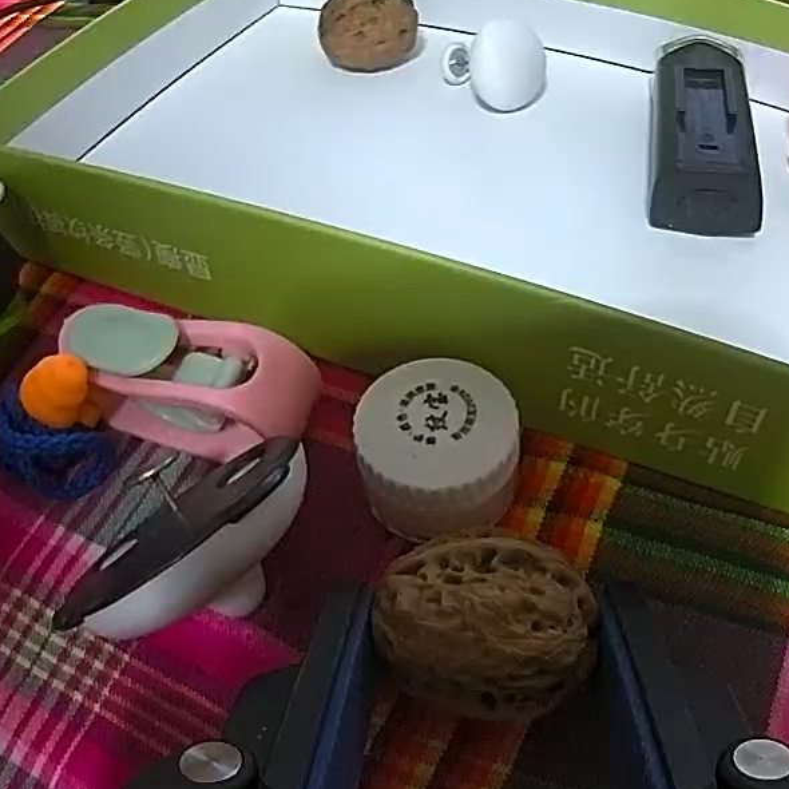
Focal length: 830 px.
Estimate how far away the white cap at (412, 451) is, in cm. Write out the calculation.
Real span ~ 2.6 cm
Endpoints: (354, 461), (521, 434)
Span in pixels = sqrt((521 - 354)**2 + (461 - 434)**2) = 169 px
Distance from the camera = focal length * real span / span in pixels = 830 * 2.6 / 169 = 12.8 cm
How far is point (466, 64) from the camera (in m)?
0.23
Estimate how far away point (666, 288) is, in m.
0.17
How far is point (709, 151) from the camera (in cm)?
17.7
